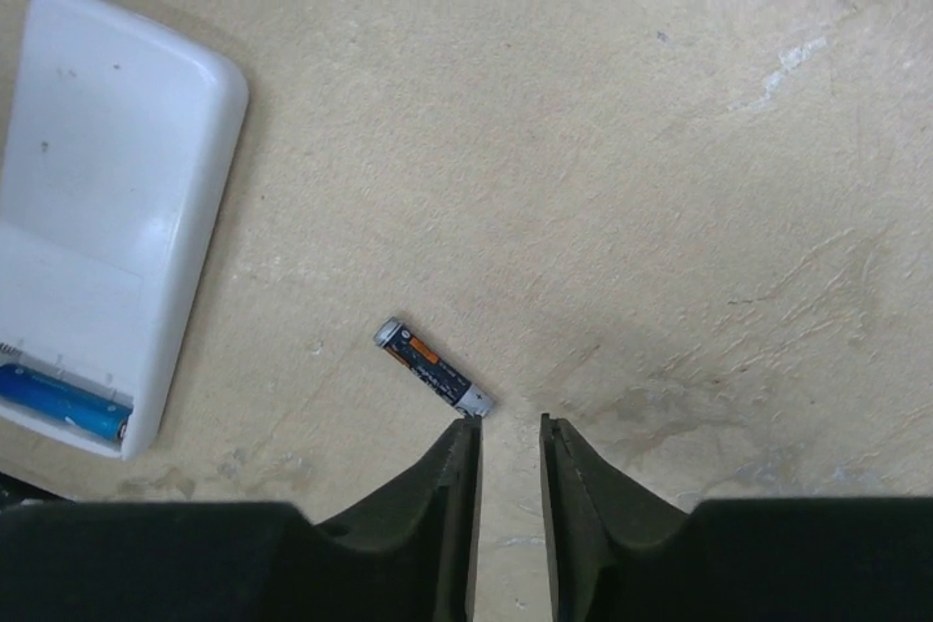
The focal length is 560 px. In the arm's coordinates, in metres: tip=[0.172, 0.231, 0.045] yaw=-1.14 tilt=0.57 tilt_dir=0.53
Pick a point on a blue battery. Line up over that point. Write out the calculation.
Blue battery: pixel (18, 382)
Spot straight below the gripper: (520, 374)
Error right in the image: about -0.158 m
Error up in the image: about -0.002 m
Image right, in the arm's axes = (cos(yaw), sin(yaw)) = (cos(-1.14), sin(-1.14)) = (0.418, -0.909)
Image up, in the arm's axes = (-sin(yaw), cos(yaw)) = (0.909, 0.418)
Move = error right * image right + error up * image up = -0.158 * (0.418, -0.909) + (-0.002) * (0.909, 0.418) = (-0.068, 0.143) m
New position = tip + move = (0.172, 0.231) + (-0.068, 0.143) = (0.104, 0.374) m
Length of the move = sqrt((-0.068)^2 + 0.143^2) = 0.158 m
Lined up already (within 0.02 m)? 0.158 >= 0.02, so no
